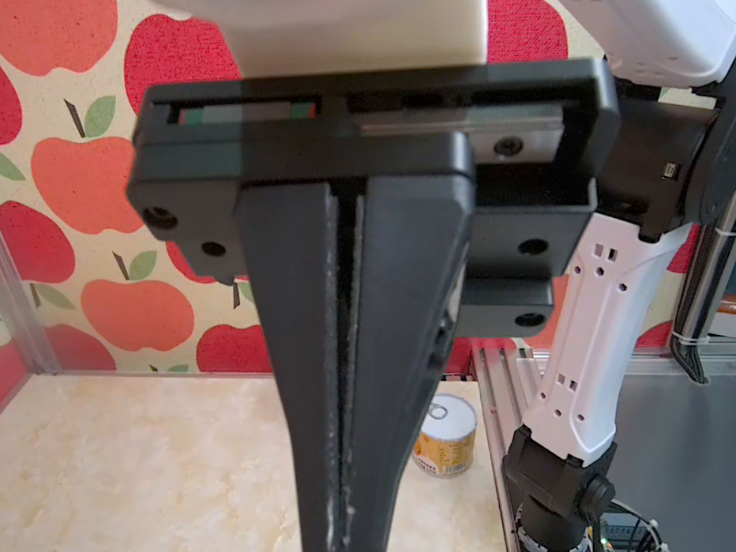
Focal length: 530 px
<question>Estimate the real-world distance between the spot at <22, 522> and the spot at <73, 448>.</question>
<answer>~4.5 in</answer>
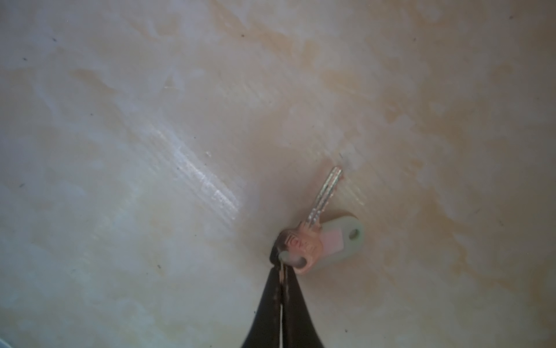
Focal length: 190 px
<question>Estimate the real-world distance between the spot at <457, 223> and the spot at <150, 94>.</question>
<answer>~6.6 in</answer>
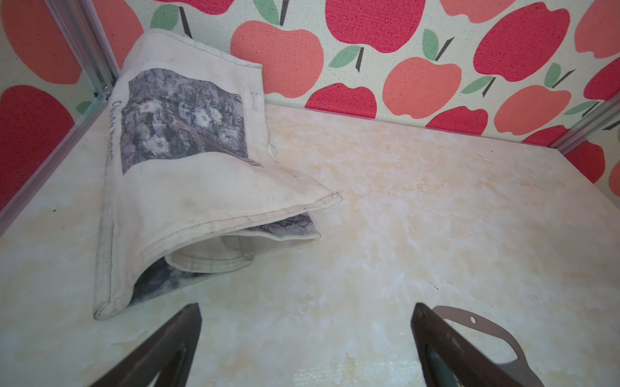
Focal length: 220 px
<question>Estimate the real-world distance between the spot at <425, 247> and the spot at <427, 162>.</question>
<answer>~8.0 in</answer>
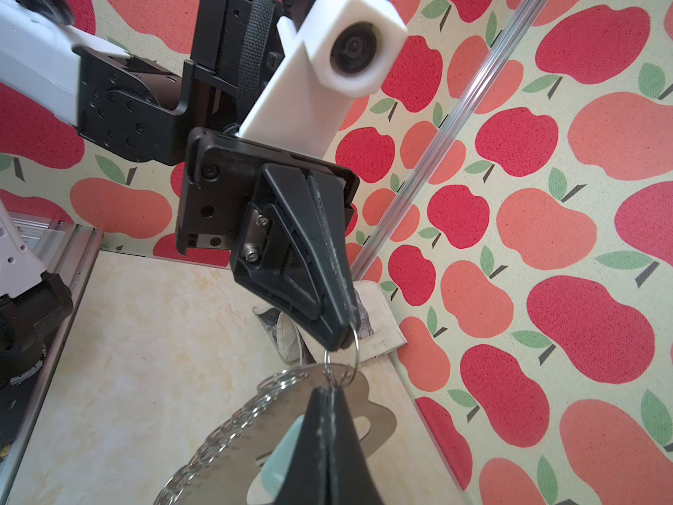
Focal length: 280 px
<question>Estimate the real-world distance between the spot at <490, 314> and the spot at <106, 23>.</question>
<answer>~34.8 in</answer>
